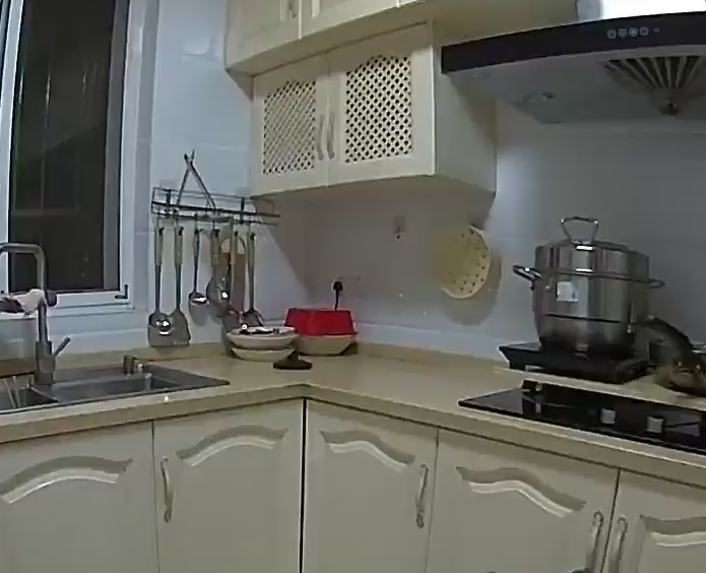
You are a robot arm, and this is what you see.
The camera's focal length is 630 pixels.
Pick the nearer of the point at 661,570 and the point at 294,482.
=> the point at 661,570
So how far away from us is the point at 646,250 in this picture?
=> ~1.54 meters
Estimate the distance from the camera to the point at 253,228.
=> ~2.17 meters
please estimate depth for the point at 12,534
=> ~1.00 meters
Estimate the distance from the camera to the point at 421,3.
=> ~1.52 meters
What's the distance to the point at 62,26 from the camera position?
=> ~1.73 meters
Distance between the point at 253,228 and the point at 12,534 please
=> ~1.39 meters
What's the distance between the point at 661,570 and the point at 421,3?
=> ~1.41 meters
